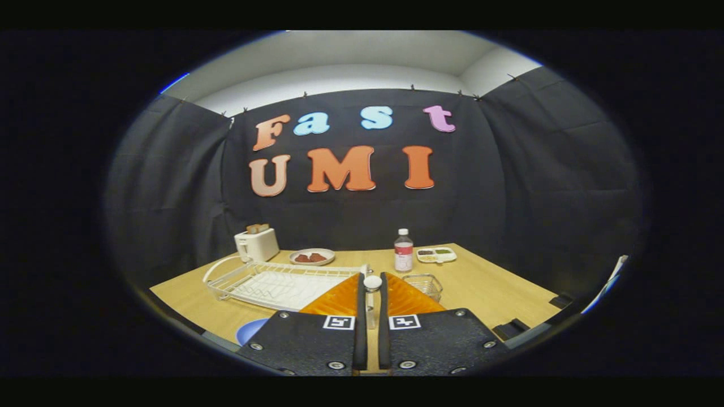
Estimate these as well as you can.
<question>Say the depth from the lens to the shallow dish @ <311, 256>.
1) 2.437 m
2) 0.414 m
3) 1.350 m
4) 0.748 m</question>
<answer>4) 0.748 m</answer>
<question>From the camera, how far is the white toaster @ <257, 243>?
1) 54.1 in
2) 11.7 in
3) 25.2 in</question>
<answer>3) 25.2 in</answer>
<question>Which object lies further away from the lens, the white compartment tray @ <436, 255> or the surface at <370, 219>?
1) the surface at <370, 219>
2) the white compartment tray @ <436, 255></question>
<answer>1) the surface at <370, 219></answer>
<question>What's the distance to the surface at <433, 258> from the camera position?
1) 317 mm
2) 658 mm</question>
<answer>2) 658 mm</answer>
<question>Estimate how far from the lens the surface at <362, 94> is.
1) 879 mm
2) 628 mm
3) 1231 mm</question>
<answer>1) 879 mm</answer>
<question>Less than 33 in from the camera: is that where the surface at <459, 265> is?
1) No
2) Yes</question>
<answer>2) Yes</answer>
